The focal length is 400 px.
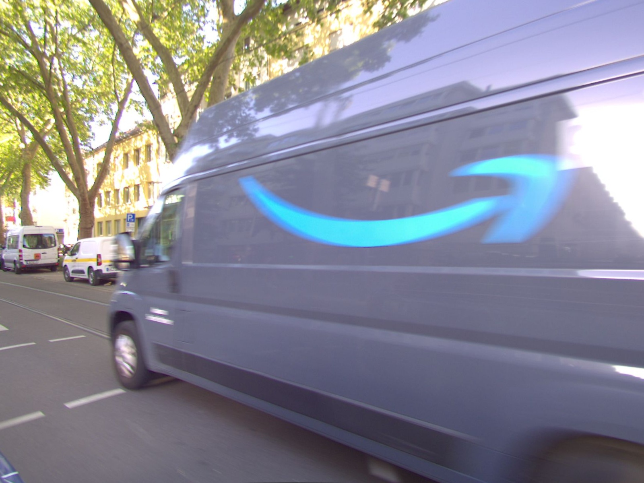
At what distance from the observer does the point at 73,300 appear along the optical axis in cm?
1090

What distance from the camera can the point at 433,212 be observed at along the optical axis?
72.5 inches

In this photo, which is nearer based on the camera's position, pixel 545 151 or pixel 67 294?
pixel 545 151

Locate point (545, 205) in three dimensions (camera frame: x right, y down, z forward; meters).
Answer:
(0.82, -0.13, 1.53)

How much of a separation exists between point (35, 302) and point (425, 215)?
12.0 metres

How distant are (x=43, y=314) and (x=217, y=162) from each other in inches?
321

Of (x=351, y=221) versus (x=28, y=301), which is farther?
(x=28, y=301)

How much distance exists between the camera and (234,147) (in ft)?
9.73

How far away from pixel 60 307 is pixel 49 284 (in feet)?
27.0

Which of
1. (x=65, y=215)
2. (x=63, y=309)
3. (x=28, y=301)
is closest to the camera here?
(x=63, y=309)

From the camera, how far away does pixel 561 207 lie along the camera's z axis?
151 centimetres

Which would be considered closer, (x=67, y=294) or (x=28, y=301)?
(x=28, y=301)

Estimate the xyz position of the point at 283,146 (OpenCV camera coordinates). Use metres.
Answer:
(-0.25, -0.59, 2.56)

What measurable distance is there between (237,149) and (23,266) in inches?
925

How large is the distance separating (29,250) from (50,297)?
1202 cm

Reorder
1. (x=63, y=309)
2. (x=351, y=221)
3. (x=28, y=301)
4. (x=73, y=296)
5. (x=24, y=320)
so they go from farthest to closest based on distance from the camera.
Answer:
(x=73, y=296), (x=28, y=301), (x=63, y=309), (x=24, y=320), (x=351, y=221)

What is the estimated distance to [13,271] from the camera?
21.5 meters

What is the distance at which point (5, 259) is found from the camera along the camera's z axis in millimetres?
22658

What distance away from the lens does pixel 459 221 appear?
1.74 metres

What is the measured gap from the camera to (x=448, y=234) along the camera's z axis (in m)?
1.78

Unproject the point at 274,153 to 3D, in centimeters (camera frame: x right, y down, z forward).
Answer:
(-31, -56, 262)

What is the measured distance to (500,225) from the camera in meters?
1.64

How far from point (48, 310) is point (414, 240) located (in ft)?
33.5
